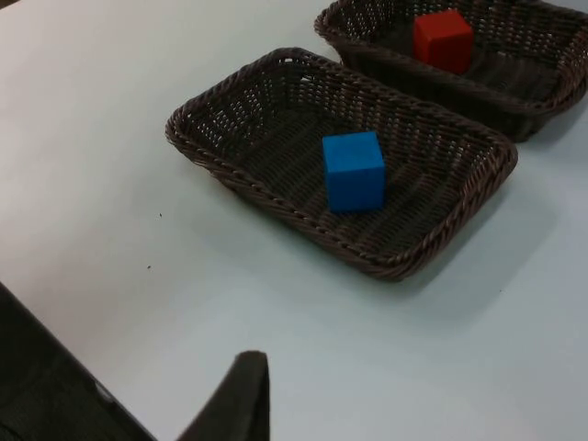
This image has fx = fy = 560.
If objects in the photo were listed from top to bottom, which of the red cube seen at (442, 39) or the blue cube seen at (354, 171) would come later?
The blue cube.
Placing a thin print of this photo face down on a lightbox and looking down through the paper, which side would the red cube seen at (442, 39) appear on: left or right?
Left.
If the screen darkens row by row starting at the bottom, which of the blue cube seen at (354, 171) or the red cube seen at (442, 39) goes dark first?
The blue cube.
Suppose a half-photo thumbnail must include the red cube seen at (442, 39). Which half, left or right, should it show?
Right.
